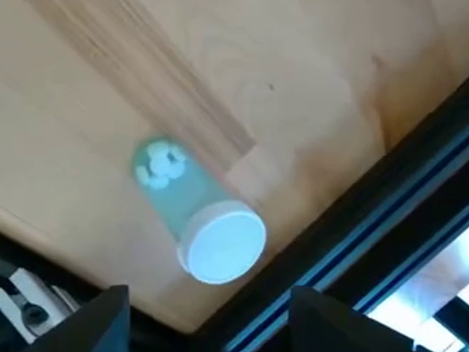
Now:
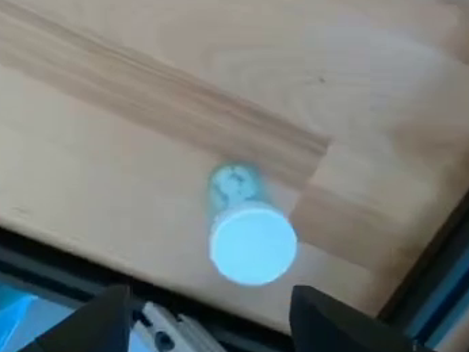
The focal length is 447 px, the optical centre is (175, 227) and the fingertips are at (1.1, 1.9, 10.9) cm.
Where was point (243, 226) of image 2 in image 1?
[227, 228]
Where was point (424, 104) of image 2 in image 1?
[326, 135]
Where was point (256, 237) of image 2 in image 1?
[233, 240]
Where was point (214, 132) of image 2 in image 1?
[163, 100]
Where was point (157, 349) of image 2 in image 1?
[23, 323]
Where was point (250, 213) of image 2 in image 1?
[238, 215]
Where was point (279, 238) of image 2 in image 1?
[250, 244]
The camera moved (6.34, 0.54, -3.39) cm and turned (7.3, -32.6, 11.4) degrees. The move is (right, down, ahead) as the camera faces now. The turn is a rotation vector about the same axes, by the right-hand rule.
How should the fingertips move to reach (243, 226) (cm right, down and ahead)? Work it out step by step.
In image 1: (227, 228)
Lens distortion: small
With the camera's turn undone = (227, 228) rotated by (-7.3, 32.6, -11.4) degrees = (546, 251)
Shift in x = 546 - 243 = 303 px
Pixels from centre = 546 - 175 = 371 px
Depth = (focal length * move right - pixels from centre * move ahead) / shift = (447 * 6.34 - 371 * (-3.39)) / 303 = (2833.98 - (-1257.69)) / 303 = 4091.67 / 303 = 13.5 cm
Right of the camera = (x - centre x) * depth / focal length = (243 - 175) * 13.5 / 447 = 2.1 cm
Down from the camera = (y - centre y) * depth / focal length = (226 - 227) * 13.5 / 447 = 0.0 cm
Offset = (right, down, depth) - fingertips = (2.1, 0.0, 13.5) - (1.1, 1.9, 10.9) = (1.0, -1.9, 2.6) cm
Between the fingers? no
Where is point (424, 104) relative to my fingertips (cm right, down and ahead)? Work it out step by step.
In image 1: (326, 135)
Lens distortion: small
With the camera's turn undone = (326, 135) rotated by (-7.3, 32.6, -11.4) degrees = (685, 92)
Shift in x = 685 - 424 = 261 px
Pixels from centre = 685 - 175 = 510 px
Depth = (focal length * move right - pixels from centre * move ahead) / shift = (447 * 6.34 - 510 * (-3.39)) / 261 = (2833.98 - (-1728.9)) / 261 = 4562.88 / 261 = 17.5 cm
Right of the camera: about 9.9 cm
Down from the camera: about -4.9 cm
Offset = (right, down, depth) - fingertips = (9.9, -4.9, 17.5) - (1.1, 1.9, 10.9) = (8.8, -6.8, 6.6) cm
Between the fingers? no
